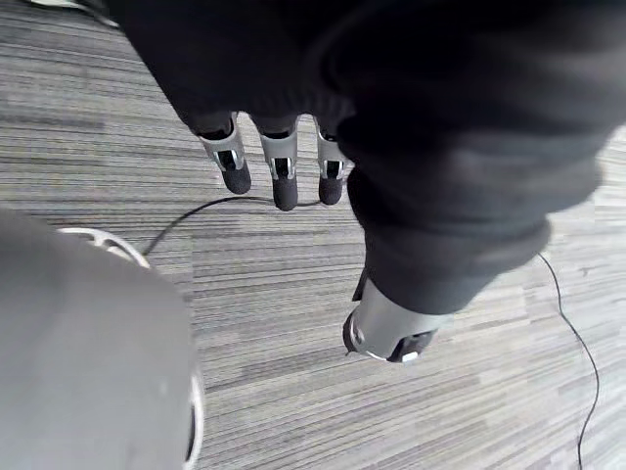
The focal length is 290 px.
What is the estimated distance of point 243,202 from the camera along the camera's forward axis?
606 mm

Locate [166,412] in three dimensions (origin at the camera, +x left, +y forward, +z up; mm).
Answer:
(73, 144, -78)

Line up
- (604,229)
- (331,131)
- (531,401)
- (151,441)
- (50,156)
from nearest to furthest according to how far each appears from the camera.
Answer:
(331,131) < (151,441) < (50,156) < (531,401) < (604,229)

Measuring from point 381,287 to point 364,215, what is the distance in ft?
0.079

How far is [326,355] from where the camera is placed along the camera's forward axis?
2.133 feet

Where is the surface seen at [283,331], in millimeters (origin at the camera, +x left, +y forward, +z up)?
(77, 615, -171)

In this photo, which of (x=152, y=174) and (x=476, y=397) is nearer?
(x=152, y=174)

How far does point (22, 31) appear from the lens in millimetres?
510

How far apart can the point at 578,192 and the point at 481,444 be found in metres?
1.000

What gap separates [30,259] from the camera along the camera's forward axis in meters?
0.114

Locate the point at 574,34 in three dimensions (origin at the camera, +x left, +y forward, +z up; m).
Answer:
(-0.035, 0.040, 0.029)

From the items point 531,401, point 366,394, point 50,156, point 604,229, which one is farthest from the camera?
point 604,229

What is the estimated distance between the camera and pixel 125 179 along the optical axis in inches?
21.60

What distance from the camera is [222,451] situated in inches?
21.56

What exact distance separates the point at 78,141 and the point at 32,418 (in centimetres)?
59.1

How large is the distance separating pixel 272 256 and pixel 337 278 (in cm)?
16.0

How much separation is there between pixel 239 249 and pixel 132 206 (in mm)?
204

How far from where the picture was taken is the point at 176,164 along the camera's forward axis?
58.3 centimetres

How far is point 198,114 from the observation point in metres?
0.094

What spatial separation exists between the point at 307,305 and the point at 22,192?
535mm

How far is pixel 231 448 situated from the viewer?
1.818ft

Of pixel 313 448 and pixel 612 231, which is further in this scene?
pixel 612 231

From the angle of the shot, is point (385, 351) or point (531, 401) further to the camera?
point (531, 401)
